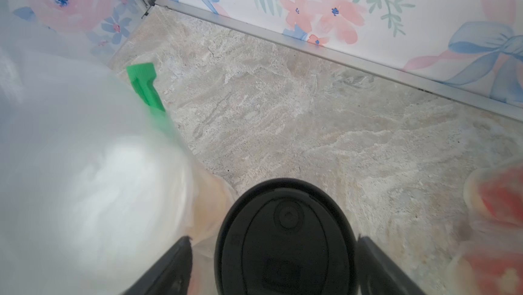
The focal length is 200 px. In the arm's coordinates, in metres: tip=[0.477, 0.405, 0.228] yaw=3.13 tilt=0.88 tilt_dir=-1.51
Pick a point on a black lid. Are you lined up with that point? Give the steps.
Black lid: pixel (285, 267)
Going straight down, the gripper lands at: (282, 244)
Gap right in the picture ≈ 0.002 m
Gap up in the picture ≈ -0.011 m
Picture right, in the arm's axes = (cos(yaw), sin(yaw)) = (cos(3.13), sin(3.13)) = (-1.000, 0.012)
Picture up, in the arm's axes = (-sin(yaw), cos(yaw)) = (-0.012, -1.000)
Move = gap right × picture right + gap up × picture up = 0.002 × (-1.000, 0.012) + (-0.011) × (-0.012, -1.000) = (-0.002, 0.011) m
Goal = tip + move = (0.477, 0.405) + (-0.002, 0.011) = (0.475, 0.416) m
Length of the move = √((-0.002)² + 0.011²) = 0.011 m
Lined up (within 0.02 m)? 0.011 < 0.02, so yes
